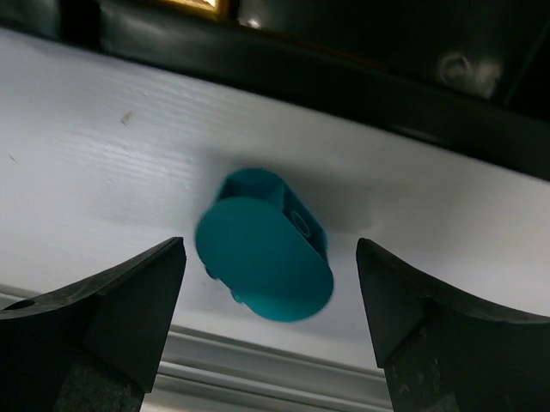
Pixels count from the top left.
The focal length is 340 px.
Between pixel (16, 231) and pixel (50, 364), the lens is nearest to pixel (50, 364).
When pixel (473, 88) and pixel (359, 338) are compared by camera distance, the farther is pixel (359, 338).
Measured point to point, pixel (473, 88) and pixel (110, 66) are 140 millimetres apart.
